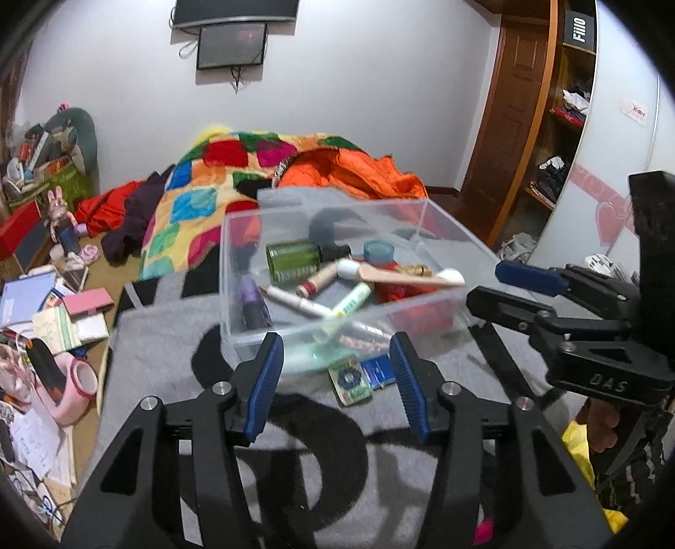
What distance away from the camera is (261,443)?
149 mm

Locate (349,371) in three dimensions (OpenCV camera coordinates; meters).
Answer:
(0.009, 0.077, 0.190)

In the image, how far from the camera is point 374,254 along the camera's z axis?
0.308 m

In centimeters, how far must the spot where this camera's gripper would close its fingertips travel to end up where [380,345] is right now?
8.4

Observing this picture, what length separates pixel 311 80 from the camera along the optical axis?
1338 millimetres

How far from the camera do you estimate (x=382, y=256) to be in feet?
1.015

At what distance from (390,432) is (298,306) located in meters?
0.144

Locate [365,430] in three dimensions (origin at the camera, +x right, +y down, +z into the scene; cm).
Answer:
(2.0, 11.7, 16.6)

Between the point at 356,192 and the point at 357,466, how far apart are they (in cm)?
50.4

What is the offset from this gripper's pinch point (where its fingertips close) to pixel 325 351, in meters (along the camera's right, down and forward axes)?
(-0.009, 0.021, 0.048)

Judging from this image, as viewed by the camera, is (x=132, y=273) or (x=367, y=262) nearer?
(x=367, y=262)

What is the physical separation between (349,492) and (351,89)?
1935 millimetres

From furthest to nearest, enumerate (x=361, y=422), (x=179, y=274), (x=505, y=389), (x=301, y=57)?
(x=301, y=57) > (x=179, y=274) > (x=505, y=389) > (x=361, y=422)

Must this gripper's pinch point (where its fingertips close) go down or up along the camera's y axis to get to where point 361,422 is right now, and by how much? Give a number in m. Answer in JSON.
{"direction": "down", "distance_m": 0.077}

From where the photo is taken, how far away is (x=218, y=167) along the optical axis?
0.680 meters

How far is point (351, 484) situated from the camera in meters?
0.131

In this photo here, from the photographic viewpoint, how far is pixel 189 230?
1.662 feet

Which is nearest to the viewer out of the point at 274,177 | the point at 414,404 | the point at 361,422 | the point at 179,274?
the point at 414,404

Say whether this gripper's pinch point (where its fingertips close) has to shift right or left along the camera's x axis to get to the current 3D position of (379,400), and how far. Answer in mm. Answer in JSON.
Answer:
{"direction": "right", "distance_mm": 33}

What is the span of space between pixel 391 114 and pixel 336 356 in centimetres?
199.0

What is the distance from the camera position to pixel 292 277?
270 millimetres

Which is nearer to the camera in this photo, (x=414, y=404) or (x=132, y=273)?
(x=414, y=404)

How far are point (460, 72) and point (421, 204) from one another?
2193 millimetres

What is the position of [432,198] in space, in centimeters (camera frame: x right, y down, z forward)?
(89.3, -70.3, 226.6)

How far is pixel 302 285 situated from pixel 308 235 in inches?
2.52

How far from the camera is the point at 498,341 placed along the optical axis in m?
0.244
